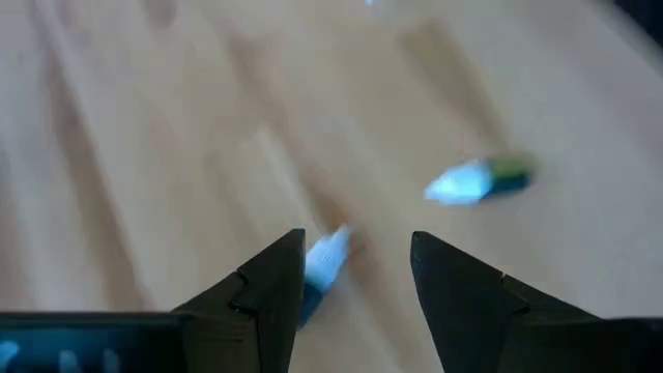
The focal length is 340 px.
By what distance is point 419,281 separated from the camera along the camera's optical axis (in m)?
0.10

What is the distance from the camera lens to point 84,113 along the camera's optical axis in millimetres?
192

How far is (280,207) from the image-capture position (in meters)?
0.17

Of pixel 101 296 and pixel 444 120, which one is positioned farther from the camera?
pixel 444 120

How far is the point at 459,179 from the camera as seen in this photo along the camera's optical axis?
16.4 centimetres

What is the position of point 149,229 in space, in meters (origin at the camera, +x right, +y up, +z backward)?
(-0.094, -0.020, -0.171)

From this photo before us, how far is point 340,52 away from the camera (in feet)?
0.68

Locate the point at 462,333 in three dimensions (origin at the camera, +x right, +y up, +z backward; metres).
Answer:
(0.029, -0.032, -0.075)

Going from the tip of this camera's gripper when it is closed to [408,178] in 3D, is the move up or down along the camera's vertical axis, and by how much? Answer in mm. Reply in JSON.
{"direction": "up", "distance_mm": 25}

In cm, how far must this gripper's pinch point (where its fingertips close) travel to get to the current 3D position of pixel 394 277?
6.2

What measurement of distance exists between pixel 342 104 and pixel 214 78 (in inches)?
3.08

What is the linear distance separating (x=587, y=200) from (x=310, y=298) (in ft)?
0.51

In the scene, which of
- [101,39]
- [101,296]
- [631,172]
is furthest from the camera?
[101,39]

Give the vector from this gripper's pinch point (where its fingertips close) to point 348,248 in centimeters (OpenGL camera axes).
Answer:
(-0.3, -1.0, -5.8)

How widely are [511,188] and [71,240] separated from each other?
223 mm

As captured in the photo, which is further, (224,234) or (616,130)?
(616,130)

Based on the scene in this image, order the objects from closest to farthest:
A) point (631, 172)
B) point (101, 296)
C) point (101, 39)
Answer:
point (101, 296), point (631, 172), point (101, 39)

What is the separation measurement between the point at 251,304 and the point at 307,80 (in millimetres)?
164

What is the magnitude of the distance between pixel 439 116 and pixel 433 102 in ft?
0.03

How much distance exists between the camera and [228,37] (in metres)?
0.21

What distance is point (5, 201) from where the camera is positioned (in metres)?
0.17

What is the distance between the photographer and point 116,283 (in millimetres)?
162

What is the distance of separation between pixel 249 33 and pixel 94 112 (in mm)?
102

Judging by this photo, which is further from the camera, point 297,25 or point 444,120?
point 297,25

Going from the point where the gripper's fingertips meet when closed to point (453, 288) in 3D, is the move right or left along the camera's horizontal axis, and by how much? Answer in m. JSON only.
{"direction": "right", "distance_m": 0.018}

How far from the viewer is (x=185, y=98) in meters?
0.20

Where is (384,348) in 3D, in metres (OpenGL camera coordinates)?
(0.023, -0.073, -0.154)
